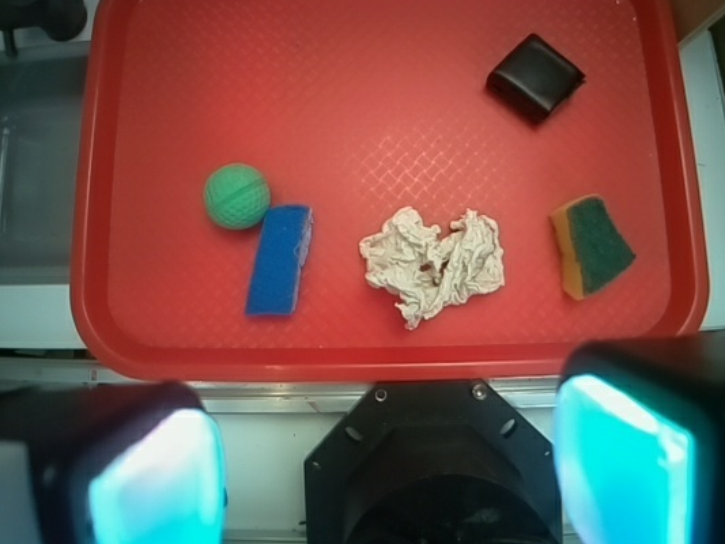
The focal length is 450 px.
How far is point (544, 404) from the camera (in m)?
0.28
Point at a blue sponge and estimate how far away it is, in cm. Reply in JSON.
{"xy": [278, 259], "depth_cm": 27.3}
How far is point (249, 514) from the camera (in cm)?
27.7
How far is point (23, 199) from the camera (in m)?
0.30
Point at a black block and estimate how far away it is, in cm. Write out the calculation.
Pixel: (535, 76)
Edge pixels: (508, 54), (559, 105)
Apparent size = sqrt((559 - 508)^2 + (105 - 54)^2) = 72 px
Physical size ≈ 4.6 cm
Distance from the camera = focal length * physical size / apparent size = 450 * 4.6 / 72 = 28.8 cm
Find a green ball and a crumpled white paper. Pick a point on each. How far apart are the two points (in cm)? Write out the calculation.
Green ball: pixel (235, 195), depth ≈ 25.8 cm
Crumpled white paper: pixel (433, 263), depth ≈ 27.3 cm
Gap across the image ≈ 12.2 cm
Depth gap = 27.3 - 25.8 = 1.5 cm
Total distance = sqrt(gap across the image^2 + depth gap^2) = sqrt(12.2^2 + 1.5^2) = 12.3 cm
